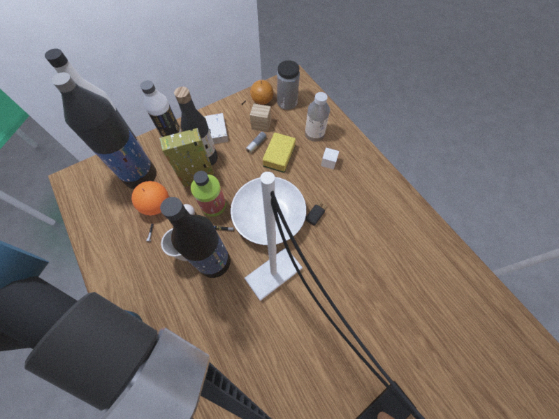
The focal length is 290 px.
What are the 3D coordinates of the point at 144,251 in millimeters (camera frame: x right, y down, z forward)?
(-320, 100, 688)

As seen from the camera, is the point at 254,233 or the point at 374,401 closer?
the point at 374,401

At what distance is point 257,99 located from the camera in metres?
0.844

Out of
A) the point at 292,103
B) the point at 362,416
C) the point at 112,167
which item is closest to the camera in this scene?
the point at 362,416

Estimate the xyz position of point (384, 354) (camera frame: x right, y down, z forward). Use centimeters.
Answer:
(21.7, 29.9, 59.9)

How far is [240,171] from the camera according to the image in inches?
30.82

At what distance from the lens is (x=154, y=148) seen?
0.813m

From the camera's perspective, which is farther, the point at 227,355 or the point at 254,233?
the point at 254,233

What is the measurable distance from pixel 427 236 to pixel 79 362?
2.317 feet

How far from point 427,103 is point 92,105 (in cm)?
186.3

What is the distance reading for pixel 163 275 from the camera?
66.5cm

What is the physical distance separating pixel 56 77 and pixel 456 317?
0.901 m

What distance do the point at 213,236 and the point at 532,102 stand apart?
7.443ft

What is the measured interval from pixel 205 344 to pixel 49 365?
41.2cm

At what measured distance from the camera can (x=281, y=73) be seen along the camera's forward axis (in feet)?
2.500

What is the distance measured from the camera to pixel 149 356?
0.259m

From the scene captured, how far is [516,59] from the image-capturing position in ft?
6.520

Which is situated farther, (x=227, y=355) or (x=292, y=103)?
(x=292, y=103)

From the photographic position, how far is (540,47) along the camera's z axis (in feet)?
6.680

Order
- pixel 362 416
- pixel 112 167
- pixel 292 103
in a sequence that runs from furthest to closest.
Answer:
pixel 292 103 > pixel 112 167 > pixel 362 416

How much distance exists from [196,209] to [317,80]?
59.13 inches

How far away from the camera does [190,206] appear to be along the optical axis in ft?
2.306

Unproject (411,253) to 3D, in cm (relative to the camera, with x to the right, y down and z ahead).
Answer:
(31.4, 10.4, 68.9)
